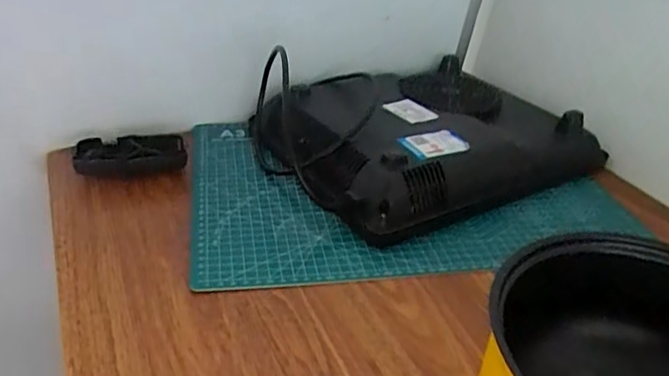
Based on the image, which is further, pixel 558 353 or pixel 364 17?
pixel 364 17

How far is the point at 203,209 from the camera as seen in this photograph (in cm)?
53.2

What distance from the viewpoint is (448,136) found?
586mm

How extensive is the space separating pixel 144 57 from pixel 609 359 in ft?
1.256

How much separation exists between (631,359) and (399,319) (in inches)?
6.37

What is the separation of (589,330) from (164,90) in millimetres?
417

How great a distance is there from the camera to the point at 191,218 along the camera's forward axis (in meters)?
0.526

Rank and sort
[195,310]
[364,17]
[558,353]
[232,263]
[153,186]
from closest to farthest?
[558,353] → [195,310] → [232,263] → [153,186] → [364,17]

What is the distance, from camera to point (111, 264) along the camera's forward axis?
0.478 meters

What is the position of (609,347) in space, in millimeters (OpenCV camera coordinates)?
(160, 93, 329)

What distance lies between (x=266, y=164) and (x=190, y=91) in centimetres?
11.3

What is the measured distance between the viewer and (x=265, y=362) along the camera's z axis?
1.275 feet

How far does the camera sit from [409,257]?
1.630 feet

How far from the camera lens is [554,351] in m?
0.332

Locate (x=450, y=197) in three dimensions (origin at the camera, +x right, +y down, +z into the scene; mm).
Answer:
(111, 9, 541)

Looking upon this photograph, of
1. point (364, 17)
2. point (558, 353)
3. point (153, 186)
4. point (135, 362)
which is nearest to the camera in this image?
point (558, 353)

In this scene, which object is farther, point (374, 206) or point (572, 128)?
point (572, 128)

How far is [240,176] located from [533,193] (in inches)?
12.31

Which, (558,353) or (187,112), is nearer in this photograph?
(558,353)

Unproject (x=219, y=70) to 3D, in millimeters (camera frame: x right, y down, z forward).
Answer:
(-108, -111, 531)

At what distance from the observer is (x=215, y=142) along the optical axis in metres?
0.652

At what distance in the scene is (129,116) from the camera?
0.608 meters

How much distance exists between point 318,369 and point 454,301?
130 mm
